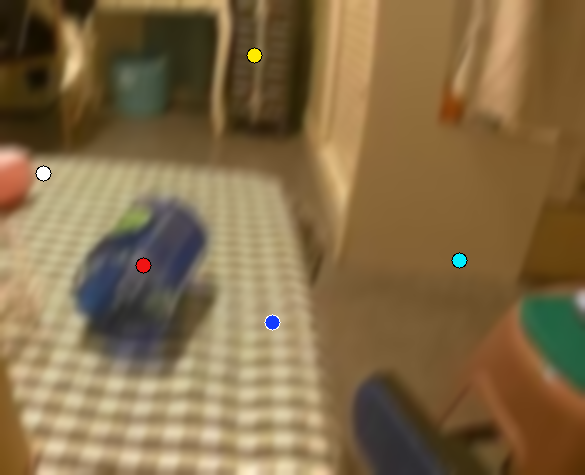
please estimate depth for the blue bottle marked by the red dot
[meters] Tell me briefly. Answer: About 0.307 m.
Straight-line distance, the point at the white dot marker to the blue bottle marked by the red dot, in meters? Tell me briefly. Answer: About 0.319 m.
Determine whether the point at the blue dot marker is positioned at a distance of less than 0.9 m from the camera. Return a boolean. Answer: true
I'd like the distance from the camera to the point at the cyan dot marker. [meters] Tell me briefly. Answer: Depth: 1.537 m.
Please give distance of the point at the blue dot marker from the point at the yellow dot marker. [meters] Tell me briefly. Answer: About 2.112 m, straight-line.
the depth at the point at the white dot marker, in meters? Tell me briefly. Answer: Roughly 0.546 m from the viewpoint.
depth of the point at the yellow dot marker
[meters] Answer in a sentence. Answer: I'd say 2.286 m.
